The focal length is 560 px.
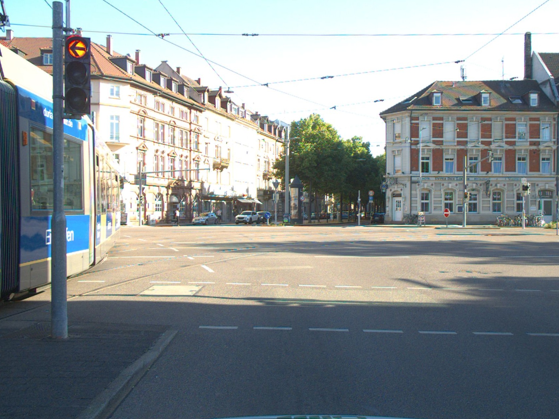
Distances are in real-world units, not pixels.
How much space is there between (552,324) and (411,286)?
3435 mm

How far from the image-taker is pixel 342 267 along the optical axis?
13.8 meters

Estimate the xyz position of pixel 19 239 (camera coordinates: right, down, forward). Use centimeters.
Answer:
(-342, 37, 751)

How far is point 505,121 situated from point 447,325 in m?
55.5

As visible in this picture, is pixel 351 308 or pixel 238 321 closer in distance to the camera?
pixel 238 321

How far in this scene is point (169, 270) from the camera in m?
12.7

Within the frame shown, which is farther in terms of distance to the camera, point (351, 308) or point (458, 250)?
point (458, 250)

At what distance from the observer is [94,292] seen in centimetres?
940

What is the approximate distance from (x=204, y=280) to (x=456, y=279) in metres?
5.31

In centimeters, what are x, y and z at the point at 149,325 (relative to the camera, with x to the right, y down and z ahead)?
(-160, 136, 696)

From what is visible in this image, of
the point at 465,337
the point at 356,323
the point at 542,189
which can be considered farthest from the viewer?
the point at 542,189

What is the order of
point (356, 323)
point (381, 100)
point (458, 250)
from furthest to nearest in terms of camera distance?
point (381, 100) > point (458, 250) > point (356, 323)

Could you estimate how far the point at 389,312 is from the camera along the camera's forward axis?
829 centimetres

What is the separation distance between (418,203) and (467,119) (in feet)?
31.7

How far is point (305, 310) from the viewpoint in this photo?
8.28 meters

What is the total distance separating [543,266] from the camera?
1455 cm

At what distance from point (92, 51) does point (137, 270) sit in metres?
7.33

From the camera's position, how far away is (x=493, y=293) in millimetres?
10123

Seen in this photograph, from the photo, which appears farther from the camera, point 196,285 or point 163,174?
point 163,174

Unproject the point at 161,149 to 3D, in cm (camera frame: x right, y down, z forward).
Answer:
(-1385, -664, 6638)

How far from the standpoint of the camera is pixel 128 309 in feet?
25.7

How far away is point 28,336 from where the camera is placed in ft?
20.7

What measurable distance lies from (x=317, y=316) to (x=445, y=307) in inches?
89.3
